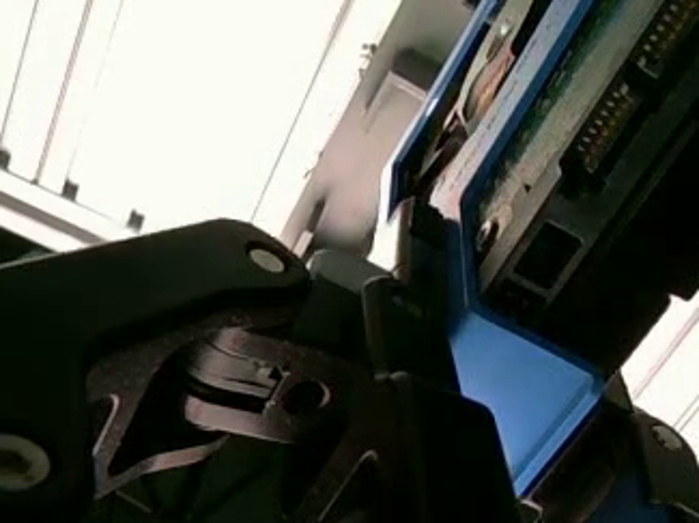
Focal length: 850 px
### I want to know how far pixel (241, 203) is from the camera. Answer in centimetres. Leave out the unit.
50.1

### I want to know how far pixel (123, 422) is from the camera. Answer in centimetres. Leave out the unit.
9.6

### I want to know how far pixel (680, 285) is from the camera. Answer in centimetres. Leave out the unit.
12.3

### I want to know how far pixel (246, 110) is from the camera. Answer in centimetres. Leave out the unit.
47.8

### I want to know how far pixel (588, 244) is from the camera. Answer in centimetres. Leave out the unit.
12.4

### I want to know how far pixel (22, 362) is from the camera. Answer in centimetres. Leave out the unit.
8.0

